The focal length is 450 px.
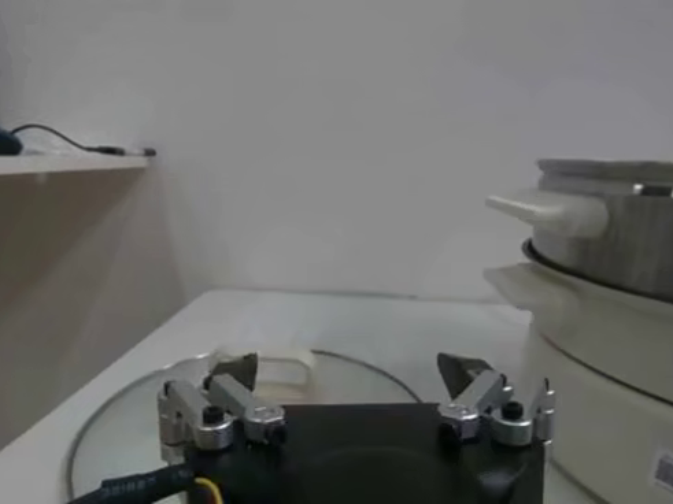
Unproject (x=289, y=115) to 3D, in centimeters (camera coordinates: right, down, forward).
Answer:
(-6.9, -20.0, 66.3)

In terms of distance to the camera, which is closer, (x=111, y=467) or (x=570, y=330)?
(x=570, y=330)

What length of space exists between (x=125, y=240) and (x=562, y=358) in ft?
2.158

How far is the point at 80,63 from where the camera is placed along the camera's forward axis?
675 millimetres

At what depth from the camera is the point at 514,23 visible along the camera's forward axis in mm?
608

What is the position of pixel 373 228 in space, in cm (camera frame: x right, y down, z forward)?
(5.6, -3.6, 69.0)

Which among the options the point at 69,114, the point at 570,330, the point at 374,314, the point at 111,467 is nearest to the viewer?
the point at 570,330

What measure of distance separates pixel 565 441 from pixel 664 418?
0.232ft

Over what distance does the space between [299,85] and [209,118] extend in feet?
0.479

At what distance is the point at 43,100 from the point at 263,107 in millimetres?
355

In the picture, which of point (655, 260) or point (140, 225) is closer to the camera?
point (655, 260)

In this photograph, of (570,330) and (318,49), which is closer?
(570,330)

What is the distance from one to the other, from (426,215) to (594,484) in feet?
1.460

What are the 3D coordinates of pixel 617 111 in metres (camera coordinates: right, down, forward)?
(0.384, -0.192, 0.621)

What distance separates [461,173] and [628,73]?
249 millimetres

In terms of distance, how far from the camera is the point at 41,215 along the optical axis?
725 millimetres

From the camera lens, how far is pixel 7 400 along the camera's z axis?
80.9 centimetres

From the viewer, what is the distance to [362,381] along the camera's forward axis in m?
0.442

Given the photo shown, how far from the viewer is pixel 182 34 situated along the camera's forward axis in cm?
65.1

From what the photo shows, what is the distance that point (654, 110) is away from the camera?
2.023ft

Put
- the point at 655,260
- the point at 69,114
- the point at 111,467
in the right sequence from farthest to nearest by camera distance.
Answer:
the point at 69,114 > the point at 111,467 > the point at 655,260

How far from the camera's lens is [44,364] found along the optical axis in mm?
785

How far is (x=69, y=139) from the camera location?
700mm
